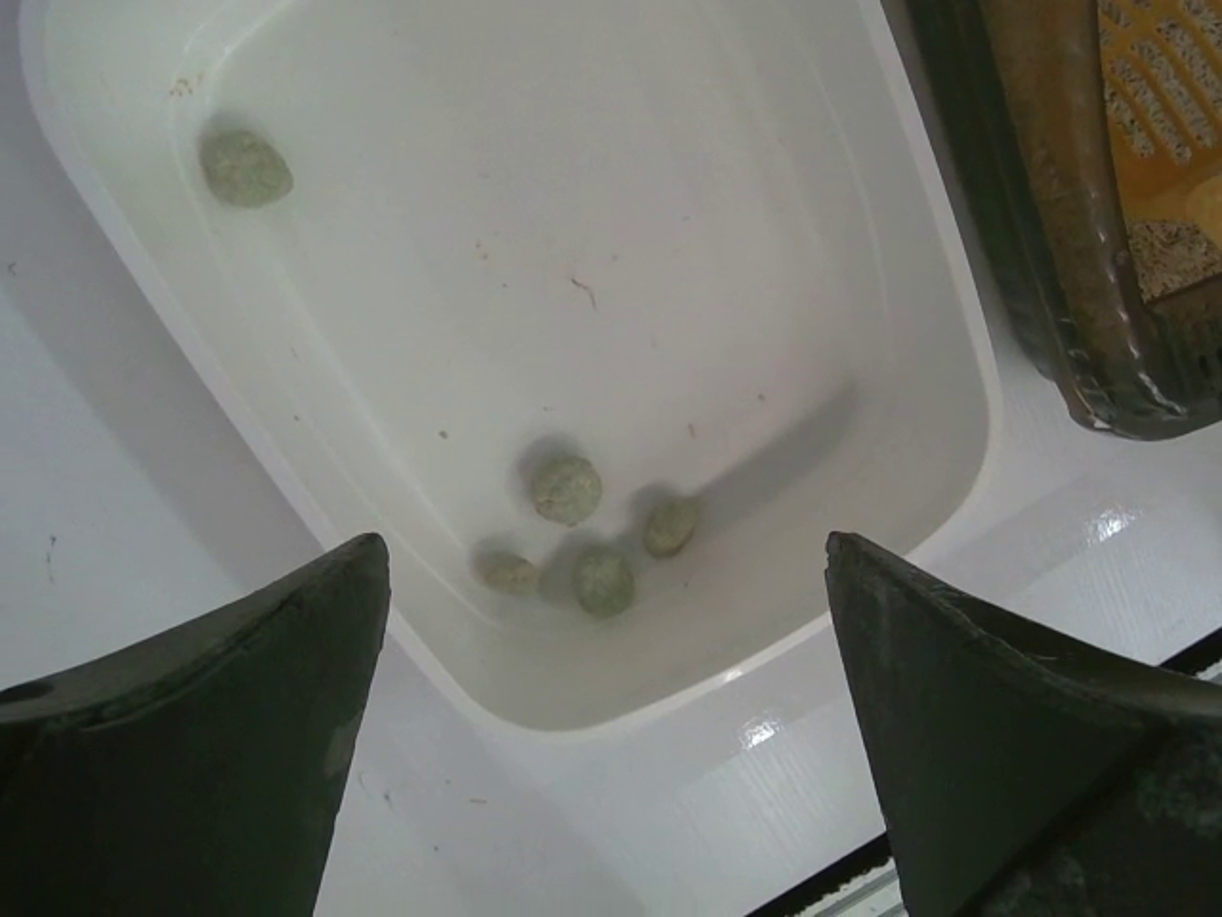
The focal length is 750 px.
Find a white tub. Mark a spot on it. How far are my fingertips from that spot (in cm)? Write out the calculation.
Where the fingertips would meet: pixel (605, 552), depth ≈ 14.9 cm
White tub: pixel (638, 234), depth ≈ 34.9 cm
Forward = object depth - fingertip depth = 34.9 - 14.9 = 20.0 cm
Right of the fingertips ≈ 1.2 cm
Down from the fingertips ≈ -12.5 cm
Distance = √(forward² + right² + down²) = √(20.0² + 1.2² + (-12.5)²) = 23.6 cm
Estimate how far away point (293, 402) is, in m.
0.33
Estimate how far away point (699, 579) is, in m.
0.39
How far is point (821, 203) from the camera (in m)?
0.35
